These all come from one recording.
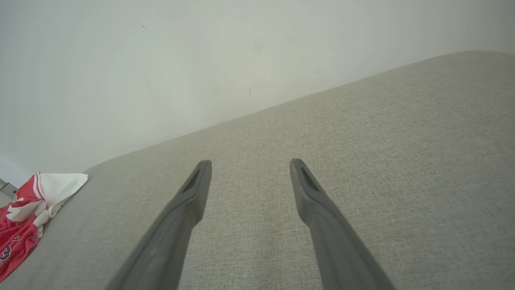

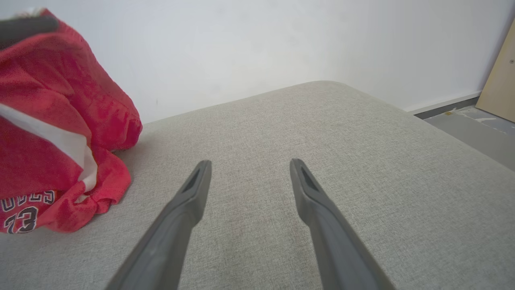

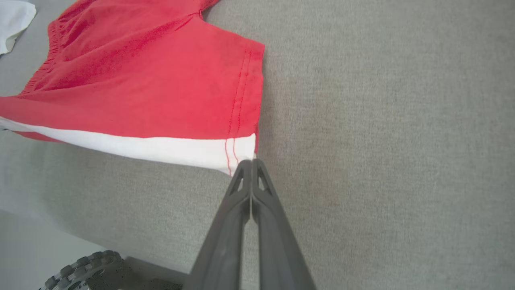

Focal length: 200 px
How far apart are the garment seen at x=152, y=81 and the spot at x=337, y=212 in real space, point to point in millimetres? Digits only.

241

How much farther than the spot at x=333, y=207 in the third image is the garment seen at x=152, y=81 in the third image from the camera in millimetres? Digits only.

62

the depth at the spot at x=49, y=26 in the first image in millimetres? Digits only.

486

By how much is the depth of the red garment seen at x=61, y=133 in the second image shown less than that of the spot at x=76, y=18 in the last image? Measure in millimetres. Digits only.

97

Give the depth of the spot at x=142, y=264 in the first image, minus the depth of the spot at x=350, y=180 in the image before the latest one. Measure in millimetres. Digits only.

-142

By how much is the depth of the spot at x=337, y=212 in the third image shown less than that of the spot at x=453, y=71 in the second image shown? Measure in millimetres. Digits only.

507

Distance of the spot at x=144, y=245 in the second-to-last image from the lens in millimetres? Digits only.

61

